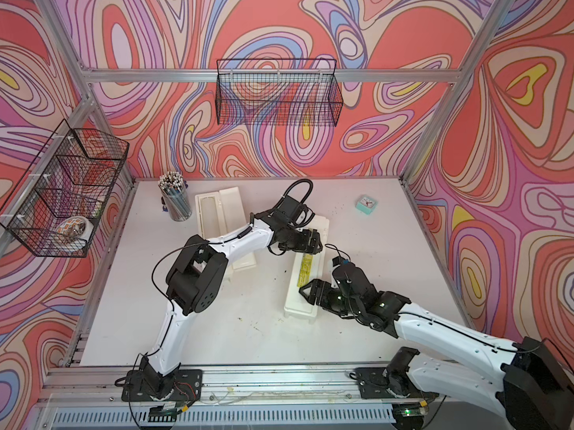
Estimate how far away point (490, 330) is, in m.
0.83
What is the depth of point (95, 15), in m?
0.80
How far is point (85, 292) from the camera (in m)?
0.95
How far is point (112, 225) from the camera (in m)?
1.13
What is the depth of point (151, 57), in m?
0.89
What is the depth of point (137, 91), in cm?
96.8
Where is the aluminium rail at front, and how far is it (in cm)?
(235, 395), 74.2 cm
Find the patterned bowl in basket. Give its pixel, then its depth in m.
(74, 231), 0.719 m
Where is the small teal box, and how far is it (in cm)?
(366, 204), 111.2 cm
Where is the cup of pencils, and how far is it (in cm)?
(172, 186), 95.5 cm
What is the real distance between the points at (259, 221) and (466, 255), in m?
0.70
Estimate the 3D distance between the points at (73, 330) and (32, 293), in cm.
21.9
